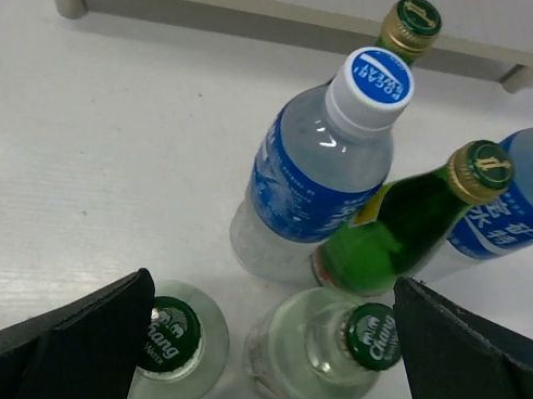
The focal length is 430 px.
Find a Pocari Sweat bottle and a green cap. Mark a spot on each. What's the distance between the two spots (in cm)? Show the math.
Pocari Sweat bottle: pixel (325, 155), depth ≈ 18.8 cm
Green cap: pixel (370, 329), depth ≈ 17.1 cm
Difference in the image plane ≈ 7.5 cm
Depth difference = 18.8 - 17.1 = 1.7 cm
Straight-line distance = √(difference in the image plane² + depth difference²) = √(7.5² + 1.7²) = 7.7 cm
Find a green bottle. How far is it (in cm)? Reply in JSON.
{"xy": [388, 240], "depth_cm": 25.0}
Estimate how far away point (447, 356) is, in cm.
9.8
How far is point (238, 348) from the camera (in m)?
0.32
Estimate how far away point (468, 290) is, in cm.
38.5
